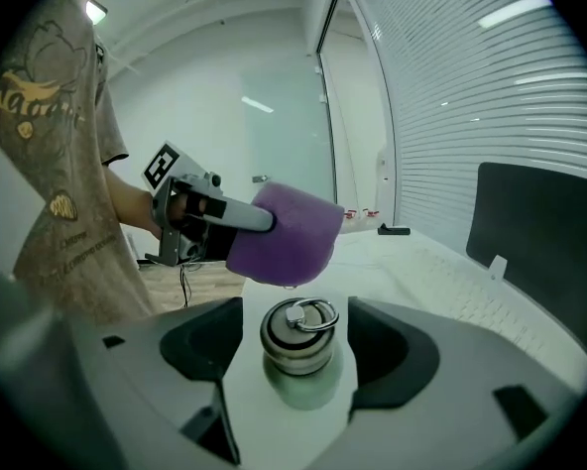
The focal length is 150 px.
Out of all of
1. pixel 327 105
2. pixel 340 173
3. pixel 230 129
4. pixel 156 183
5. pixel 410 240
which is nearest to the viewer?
pixel 156 183

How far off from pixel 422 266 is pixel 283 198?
32.3cm

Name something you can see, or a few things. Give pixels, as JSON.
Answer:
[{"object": "drink container", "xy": [297, 348]}]

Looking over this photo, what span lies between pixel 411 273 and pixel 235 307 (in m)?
0.33

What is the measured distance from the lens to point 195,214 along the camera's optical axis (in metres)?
0.15

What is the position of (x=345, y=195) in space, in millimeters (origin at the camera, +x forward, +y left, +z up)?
(1764, -646, 481)

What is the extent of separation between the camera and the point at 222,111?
1266 mm

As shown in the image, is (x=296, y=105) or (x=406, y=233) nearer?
(x=406, y=233)

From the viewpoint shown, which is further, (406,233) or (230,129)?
(230,129)

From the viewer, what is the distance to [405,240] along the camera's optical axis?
0.44 meters

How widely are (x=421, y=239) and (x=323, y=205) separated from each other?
482 mm

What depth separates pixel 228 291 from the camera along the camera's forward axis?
4.674 ft

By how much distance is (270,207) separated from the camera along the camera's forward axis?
0.17 meters

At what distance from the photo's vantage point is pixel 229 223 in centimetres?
15.0

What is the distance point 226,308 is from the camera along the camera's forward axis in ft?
0.24

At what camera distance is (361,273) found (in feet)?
1.10

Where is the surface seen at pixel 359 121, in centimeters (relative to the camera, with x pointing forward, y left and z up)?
(148.1, -82.2, 139.0)

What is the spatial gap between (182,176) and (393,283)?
409 mm
